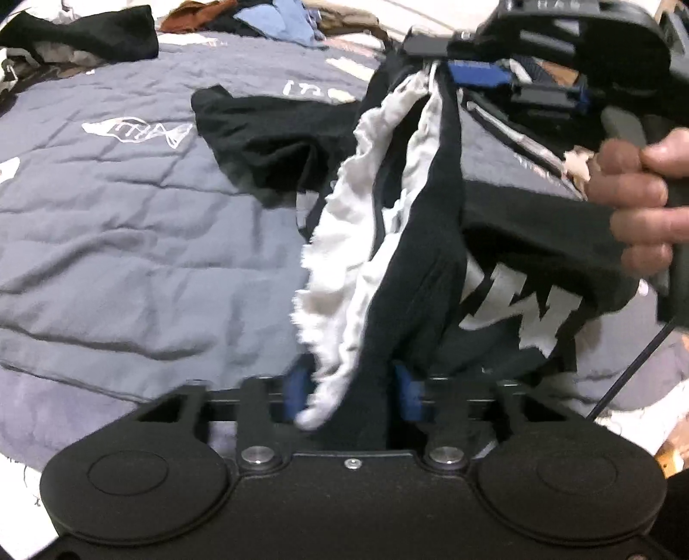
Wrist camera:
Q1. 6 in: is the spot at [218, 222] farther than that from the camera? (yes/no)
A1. Yes

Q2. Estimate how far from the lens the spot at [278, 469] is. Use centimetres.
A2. About 5.7 cm

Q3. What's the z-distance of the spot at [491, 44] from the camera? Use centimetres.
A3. About 12.4 cm

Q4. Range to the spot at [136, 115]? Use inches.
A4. About 10.8 in

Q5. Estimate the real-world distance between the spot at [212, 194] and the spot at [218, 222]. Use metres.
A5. About 0.035 m

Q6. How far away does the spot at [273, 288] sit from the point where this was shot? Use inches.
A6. About 7.8 in

